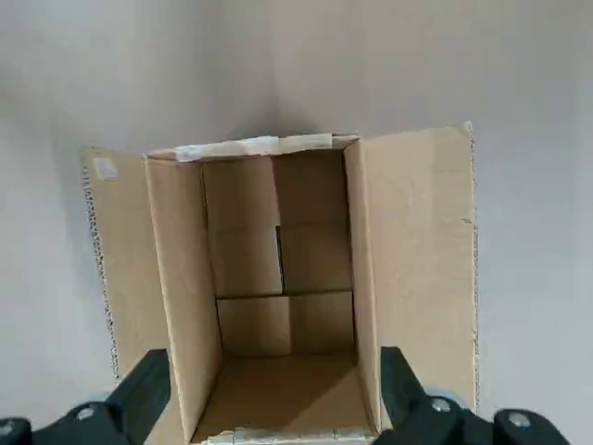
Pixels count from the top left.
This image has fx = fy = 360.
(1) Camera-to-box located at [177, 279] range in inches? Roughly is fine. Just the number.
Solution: 17
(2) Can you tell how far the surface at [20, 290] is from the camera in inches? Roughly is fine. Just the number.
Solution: 24
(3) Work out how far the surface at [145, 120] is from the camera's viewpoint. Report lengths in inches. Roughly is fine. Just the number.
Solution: 22
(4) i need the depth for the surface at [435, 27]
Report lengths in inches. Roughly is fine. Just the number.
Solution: 21
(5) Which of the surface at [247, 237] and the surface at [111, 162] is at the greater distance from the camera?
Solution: surface at [247, 237]
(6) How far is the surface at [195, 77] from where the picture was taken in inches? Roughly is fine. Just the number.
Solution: 22
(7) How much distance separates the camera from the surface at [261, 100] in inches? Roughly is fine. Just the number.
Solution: 22
